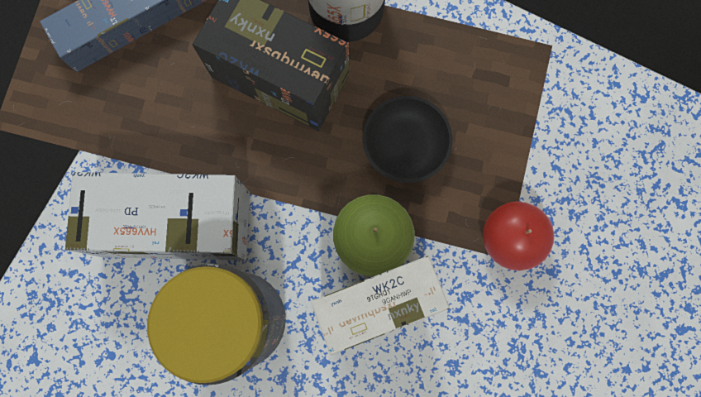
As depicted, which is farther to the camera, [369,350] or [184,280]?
[369,350]

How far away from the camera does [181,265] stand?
1.962ft

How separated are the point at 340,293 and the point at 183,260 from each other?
8.98 inches

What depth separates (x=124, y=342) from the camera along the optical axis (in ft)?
1.923

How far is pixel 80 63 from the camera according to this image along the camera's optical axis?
0.619 m

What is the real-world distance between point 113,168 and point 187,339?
9.53 inches

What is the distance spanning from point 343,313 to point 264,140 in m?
0.248

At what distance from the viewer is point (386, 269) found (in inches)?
21.58

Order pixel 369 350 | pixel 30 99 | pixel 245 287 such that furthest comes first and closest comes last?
1. pixel 30 99
2. pixel 369 350
3. pixel 245 287

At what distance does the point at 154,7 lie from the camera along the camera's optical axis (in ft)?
1.984

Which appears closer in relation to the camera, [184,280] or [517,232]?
[184,280]

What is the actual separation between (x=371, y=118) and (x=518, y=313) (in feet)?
0.749

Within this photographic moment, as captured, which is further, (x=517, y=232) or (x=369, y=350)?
(x=369, y=350)

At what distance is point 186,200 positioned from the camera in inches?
20.73

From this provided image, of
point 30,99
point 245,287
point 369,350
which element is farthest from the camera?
point 30,99

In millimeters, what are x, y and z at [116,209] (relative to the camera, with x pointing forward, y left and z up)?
(525, 194, -9)

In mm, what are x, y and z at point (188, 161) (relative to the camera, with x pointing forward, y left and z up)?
(614, 157, 36)

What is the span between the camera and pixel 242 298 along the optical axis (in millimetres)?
448

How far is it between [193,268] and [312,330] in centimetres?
17.1

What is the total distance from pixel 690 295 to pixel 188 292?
18.02 inches

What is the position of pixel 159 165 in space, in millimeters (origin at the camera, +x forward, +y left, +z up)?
(614, 185, 32)

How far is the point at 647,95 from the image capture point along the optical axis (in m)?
0.627

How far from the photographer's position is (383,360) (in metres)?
0.584
